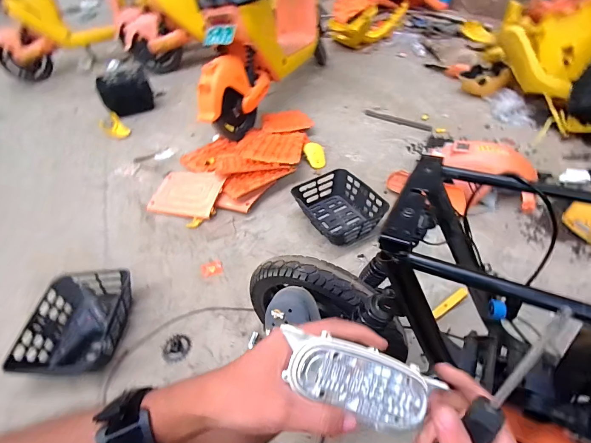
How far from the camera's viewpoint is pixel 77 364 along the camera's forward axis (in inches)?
36.46

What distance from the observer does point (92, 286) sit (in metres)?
1.040

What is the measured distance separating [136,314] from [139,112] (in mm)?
1591

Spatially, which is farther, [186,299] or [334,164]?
[334,164]

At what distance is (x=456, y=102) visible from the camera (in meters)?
1.860

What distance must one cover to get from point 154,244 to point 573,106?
2.019m

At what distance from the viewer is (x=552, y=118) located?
1.541m

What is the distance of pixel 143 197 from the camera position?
1.475m

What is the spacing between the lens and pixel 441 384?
273 mm

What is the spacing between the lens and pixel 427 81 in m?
2.129

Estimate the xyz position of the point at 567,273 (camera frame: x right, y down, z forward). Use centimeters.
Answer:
(89.0, 16.9, 104.0)

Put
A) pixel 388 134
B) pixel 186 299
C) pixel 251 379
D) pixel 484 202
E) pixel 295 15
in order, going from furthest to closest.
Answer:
pixel 295 15, pixel 388 134, pixel 484 202, pixel 186 299, pixel 251 379

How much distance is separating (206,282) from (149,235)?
40.6 centimetres

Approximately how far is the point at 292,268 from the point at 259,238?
619mm

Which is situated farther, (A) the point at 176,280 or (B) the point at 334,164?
(B) the point at 334,164

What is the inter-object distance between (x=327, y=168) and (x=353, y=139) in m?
0.286

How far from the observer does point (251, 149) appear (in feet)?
4.830

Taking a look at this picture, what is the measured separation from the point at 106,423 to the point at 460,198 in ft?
4.252

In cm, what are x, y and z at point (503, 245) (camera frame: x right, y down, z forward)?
(73.5, 8.6, 112.5)

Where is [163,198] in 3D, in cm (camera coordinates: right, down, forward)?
(-60.6, -10.4, 145.7)

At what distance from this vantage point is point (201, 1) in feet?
4.870

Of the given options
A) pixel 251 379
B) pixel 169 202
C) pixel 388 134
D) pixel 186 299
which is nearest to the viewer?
pixel 251 379

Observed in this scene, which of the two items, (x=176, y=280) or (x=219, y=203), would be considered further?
(x=219, y=203)
